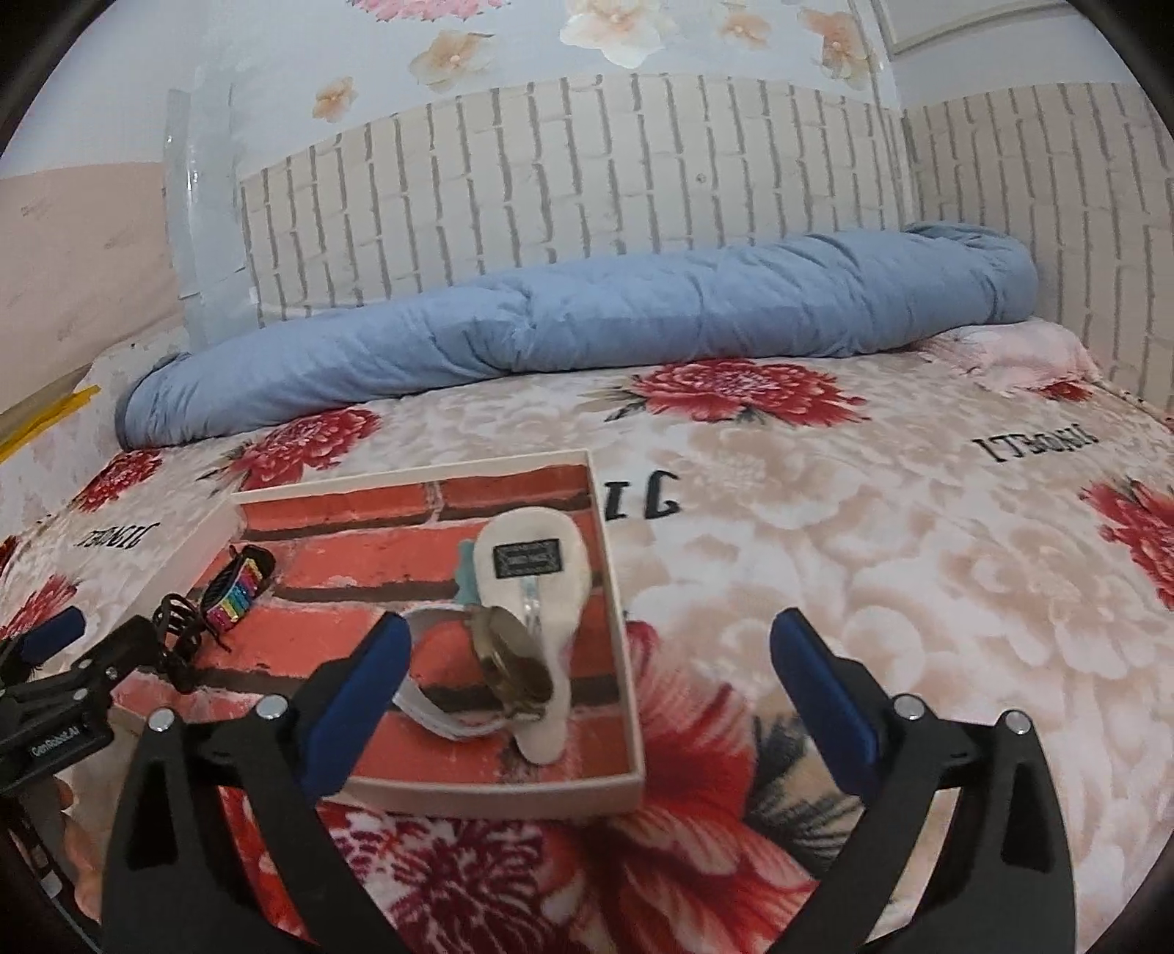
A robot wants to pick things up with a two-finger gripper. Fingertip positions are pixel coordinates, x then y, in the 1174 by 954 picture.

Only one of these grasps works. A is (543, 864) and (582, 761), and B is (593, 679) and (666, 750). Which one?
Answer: A

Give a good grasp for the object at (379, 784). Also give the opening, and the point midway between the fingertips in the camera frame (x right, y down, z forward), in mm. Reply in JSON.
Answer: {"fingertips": [[560, 754], [694, 707]], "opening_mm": 57, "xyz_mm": [16, 97, 156]}

